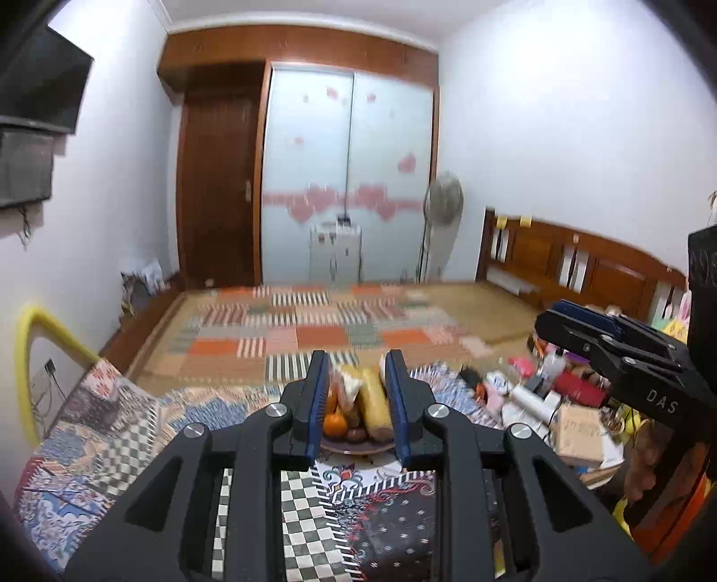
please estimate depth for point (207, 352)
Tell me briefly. The distance from the camera to point (207, 352) is 0.8m.
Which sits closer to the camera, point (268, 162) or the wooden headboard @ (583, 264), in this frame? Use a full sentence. Of point (268, 162) and the wooden headboard @ (583, 264), the camera is closer to the wooden headboard @ (583, 264).
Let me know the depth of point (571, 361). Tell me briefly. The photo places point (571, 361) at a depth of 0.7m.
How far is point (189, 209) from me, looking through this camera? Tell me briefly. The distance between the lens and point (189, 209) is 2.3m.
